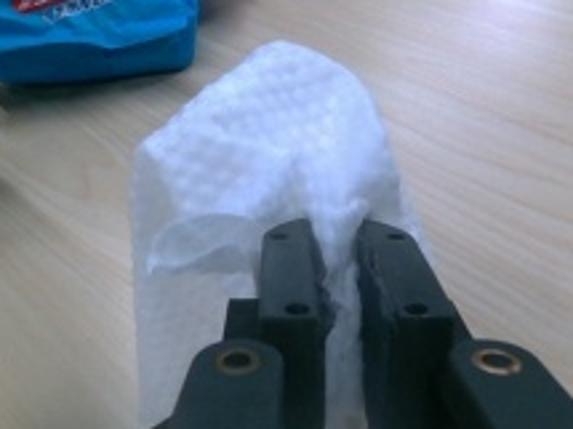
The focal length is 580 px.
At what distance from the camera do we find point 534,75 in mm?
304

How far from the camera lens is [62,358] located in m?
0.20

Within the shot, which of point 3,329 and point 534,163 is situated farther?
point 534,163

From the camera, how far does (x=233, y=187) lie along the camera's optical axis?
0.10 meters

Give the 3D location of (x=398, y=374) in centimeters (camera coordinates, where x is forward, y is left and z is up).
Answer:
(7.5, -1.5, -2.1)

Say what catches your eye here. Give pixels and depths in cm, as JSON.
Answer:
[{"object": "white wipe", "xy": [281, 169], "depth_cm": 10.1}]

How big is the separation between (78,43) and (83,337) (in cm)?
16.2

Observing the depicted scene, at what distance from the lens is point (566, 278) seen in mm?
209

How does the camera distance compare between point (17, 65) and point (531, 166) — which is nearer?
point (531, 166)

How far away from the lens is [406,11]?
1.194 feet

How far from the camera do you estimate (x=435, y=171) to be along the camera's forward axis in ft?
0.84

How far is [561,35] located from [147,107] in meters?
0.23

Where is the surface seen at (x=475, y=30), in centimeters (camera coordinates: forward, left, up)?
(34.2, -11.1, 10.8)

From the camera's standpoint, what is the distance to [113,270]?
226 mm

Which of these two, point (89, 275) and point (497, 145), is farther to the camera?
point (497, 145)

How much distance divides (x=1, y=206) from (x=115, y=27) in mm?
108

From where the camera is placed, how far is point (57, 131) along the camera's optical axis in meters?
0.30

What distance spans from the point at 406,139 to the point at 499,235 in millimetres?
70
